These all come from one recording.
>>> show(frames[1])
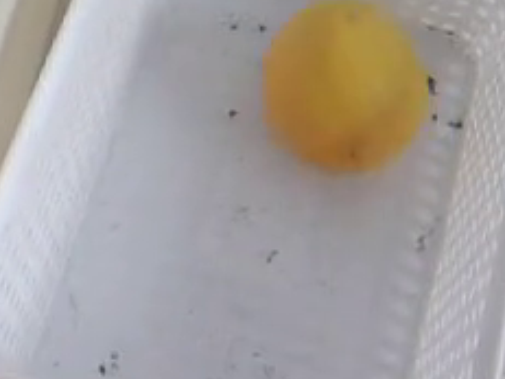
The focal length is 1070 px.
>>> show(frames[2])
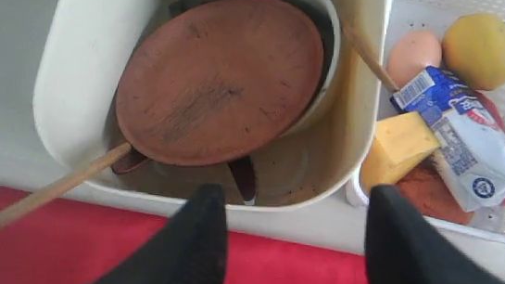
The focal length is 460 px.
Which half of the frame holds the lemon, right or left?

Right

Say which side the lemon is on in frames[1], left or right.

Right

